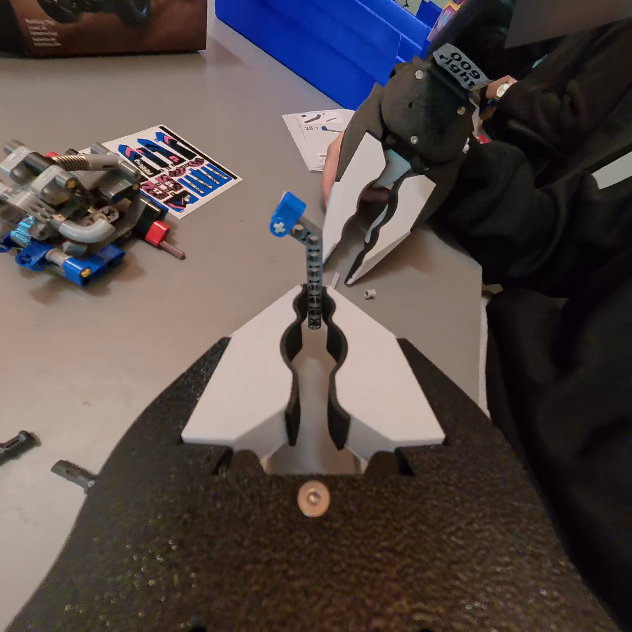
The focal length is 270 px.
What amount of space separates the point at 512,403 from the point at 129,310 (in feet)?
1.090

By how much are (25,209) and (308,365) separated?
0.518 feet

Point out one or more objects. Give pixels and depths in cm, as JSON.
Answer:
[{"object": "beam", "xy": [314, 273], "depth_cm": 12.1}]

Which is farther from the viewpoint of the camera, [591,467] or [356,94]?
[356,94]

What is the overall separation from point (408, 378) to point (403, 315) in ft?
0.531

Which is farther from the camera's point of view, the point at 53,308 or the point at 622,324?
the point at 622,324

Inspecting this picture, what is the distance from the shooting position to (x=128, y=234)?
0.166 meters

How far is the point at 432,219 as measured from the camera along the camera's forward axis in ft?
1.116

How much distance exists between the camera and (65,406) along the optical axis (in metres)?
0.121

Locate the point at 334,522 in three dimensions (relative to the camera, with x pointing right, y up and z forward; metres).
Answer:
(0.003, -0.036, 0.047)

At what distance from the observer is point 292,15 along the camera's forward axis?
0.354 metres

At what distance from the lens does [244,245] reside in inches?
8.10

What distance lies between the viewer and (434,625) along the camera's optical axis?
37 mm

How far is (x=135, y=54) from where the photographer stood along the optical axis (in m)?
0.274

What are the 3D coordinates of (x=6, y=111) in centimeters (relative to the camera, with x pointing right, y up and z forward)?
(-21.5, 14.2, 18.4)

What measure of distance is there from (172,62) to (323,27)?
20.3cm

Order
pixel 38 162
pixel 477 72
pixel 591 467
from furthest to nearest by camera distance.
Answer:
pixel 591 467 > pixel 477 72 > pixel 38 162

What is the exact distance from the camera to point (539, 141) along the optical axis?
81.0cm
